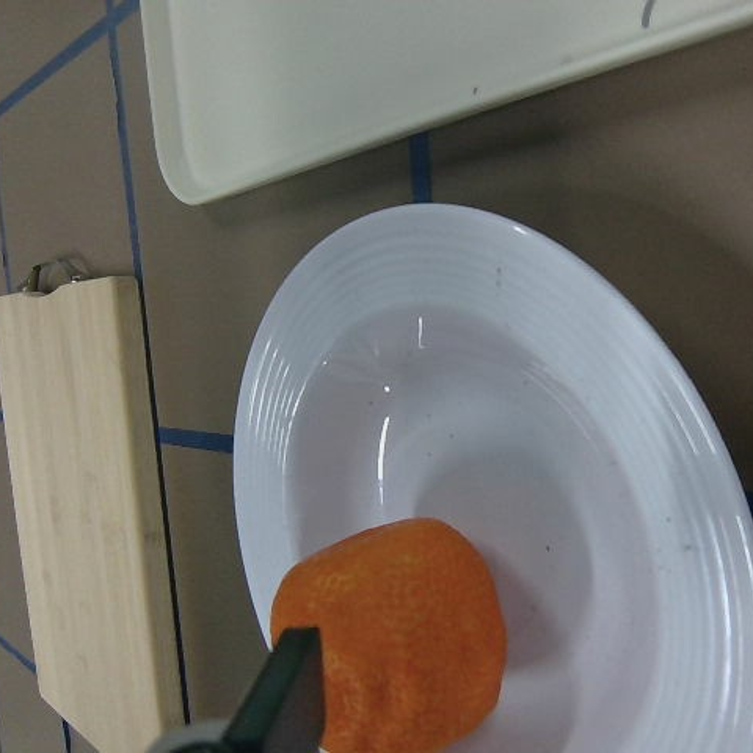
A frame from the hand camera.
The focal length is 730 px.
<question>how far to the orange at (400, 603) from the fingertips</question>
<answer>6.5 cm</answer>
<question>how far to the white round plate at (446, 369) from the fingertips</question>
<answer>10.7 cm</answer>
